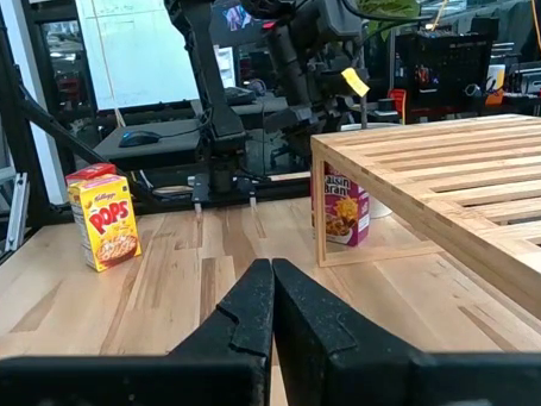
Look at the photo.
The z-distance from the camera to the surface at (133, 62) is 316.0 cm.
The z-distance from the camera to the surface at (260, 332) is 6.5 cm.
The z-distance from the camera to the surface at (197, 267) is 52.6 cm.
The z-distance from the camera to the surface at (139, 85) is 322.5 cm.
